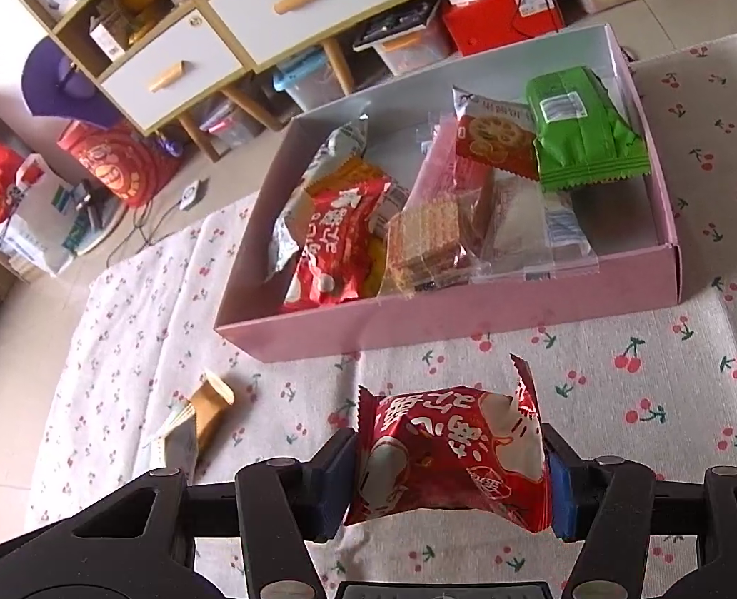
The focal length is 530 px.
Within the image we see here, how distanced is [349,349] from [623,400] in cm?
15.0

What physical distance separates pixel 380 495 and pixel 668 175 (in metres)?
0.240

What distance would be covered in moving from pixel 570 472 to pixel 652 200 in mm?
197

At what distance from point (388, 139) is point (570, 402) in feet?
0.838

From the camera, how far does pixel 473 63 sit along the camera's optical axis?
0.335 metres

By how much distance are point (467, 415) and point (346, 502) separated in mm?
34

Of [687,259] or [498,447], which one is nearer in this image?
[498,447]

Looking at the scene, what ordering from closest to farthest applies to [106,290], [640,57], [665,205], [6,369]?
1. [665,205]
2. [106,290]
3. [640,57]
4. [6,369]

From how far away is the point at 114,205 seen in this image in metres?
1.596

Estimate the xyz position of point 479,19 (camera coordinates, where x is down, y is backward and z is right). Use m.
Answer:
(-0.556, -0.937, 0.203)

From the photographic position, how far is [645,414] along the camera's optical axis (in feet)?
0.649

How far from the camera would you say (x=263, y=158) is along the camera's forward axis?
1239mm

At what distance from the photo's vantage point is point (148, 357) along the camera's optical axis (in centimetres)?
42.0

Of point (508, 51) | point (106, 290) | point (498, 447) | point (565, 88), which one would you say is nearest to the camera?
point (498, 447)

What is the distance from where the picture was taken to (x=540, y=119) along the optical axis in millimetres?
252

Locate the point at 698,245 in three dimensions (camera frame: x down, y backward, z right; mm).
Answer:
(-27, -222, 159)

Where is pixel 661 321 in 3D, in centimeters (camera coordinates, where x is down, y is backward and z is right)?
(1.0, -21.6, 13.2)

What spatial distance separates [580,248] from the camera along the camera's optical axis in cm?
20.9

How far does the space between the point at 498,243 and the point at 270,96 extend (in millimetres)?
1172

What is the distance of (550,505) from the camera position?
101 millimetres

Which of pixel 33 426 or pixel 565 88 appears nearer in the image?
pixel 565 88

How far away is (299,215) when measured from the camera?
0.325m

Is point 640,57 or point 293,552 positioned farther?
point 640,57
